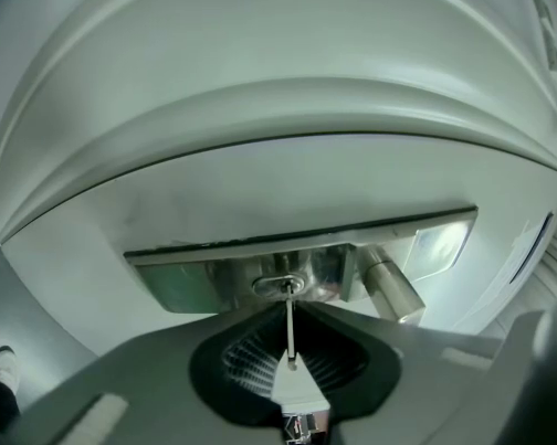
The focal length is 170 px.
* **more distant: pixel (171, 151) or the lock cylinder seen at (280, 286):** the lock cylinder seen at (280, 286)
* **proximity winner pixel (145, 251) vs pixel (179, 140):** pixel (179, 140)
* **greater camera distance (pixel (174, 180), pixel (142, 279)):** pixel (142, 279)
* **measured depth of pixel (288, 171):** 8.8 cm
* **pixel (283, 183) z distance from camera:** 9.0 cm
